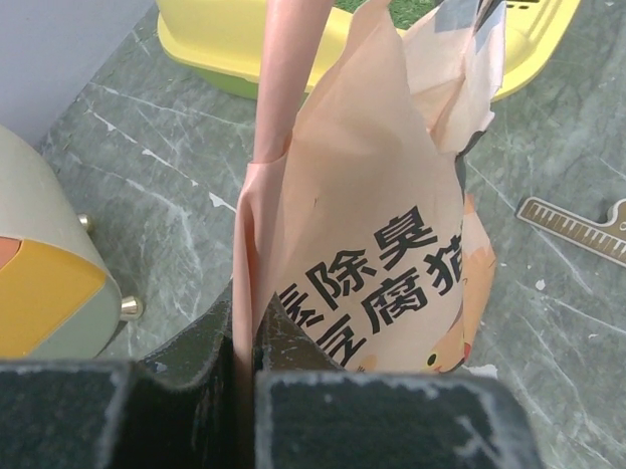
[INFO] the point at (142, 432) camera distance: 0.037 m
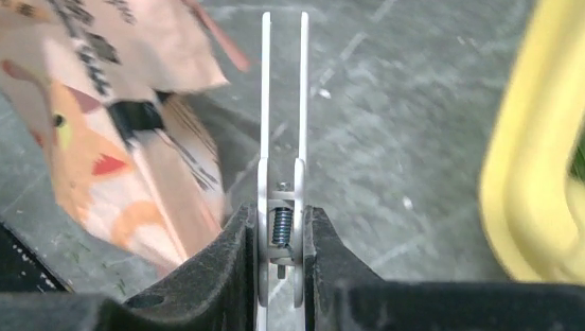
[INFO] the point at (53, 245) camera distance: 0.387 m
